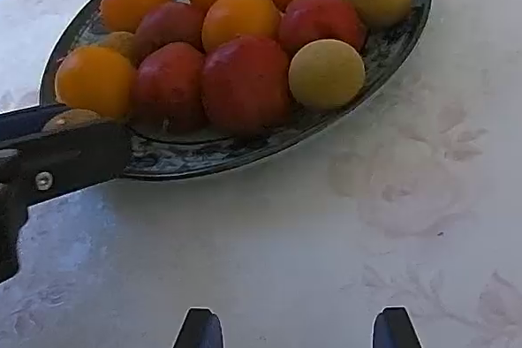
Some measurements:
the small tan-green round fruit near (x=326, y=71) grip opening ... 2.4 centimeters
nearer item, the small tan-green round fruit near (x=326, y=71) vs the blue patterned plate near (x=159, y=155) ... the small tan-green round fruit
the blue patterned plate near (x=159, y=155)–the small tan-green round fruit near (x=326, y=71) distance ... 7.1 centimeters
